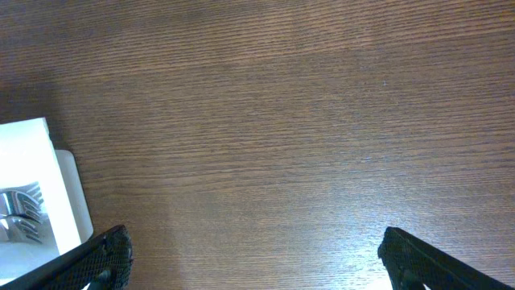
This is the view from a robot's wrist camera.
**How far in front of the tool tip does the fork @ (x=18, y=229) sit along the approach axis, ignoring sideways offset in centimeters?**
10.7 centimetres

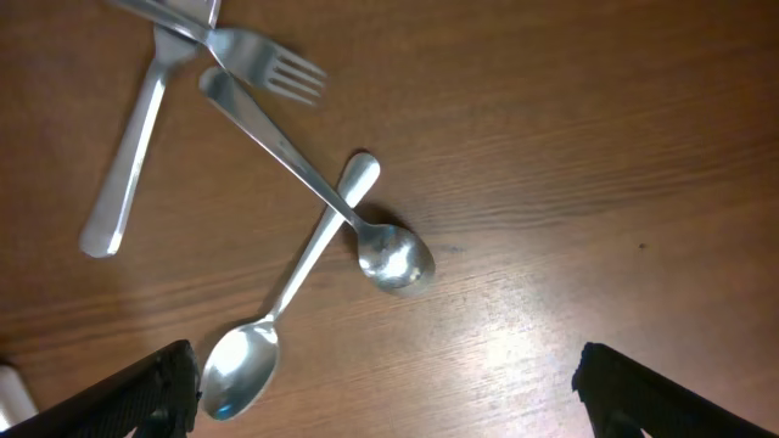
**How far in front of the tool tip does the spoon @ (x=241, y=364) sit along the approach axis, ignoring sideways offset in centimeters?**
12.3 centimetres

